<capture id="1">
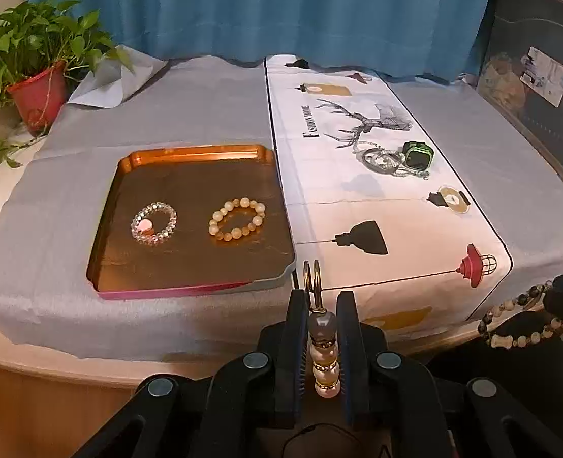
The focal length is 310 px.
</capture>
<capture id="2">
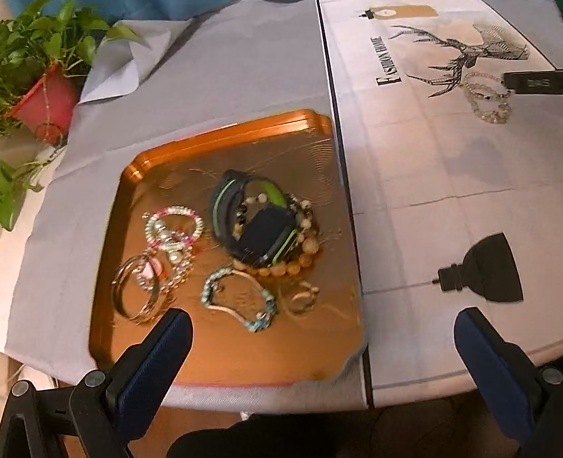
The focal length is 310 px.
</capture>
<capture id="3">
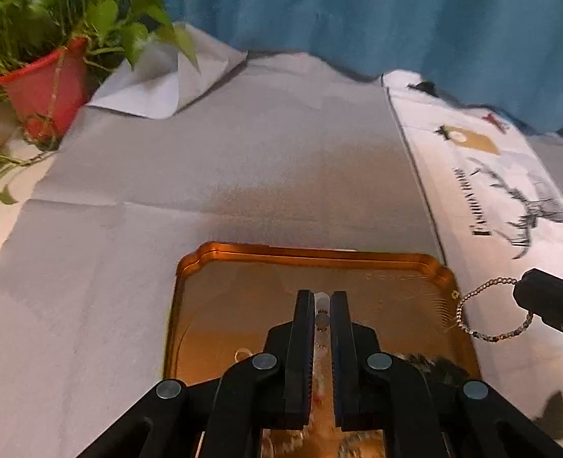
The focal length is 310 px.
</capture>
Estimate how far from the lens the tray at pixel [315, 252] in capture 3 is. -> around 27.4 cm
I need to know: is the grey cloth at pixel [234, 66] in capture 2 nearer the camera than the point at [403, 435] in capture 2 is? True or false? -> true
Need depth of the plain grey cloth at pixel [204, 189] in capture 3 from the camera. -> around 32.9 cm
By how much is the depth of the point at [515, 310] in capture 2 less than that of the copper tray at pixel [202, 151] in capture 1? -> 30.8 cm
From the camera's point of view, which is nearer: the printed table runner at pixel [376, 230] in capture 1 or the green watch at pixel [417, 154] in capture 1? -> the printed table runner
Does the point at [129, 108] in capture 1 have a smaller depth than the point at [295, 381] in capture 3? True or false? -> false
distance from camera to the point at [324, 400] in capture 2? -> around 18.3 cm
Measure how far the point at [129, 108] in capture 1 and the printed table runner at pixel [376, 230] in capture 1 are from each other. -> around 55.9 cm
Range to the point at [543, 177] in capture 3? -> around 40.8 cm
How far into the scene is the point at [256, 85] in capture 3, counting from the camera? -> around 47.9 cm
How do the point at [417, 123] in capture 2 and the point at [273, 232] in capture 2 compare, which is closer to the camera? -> the point at [273, 232] in capture 2
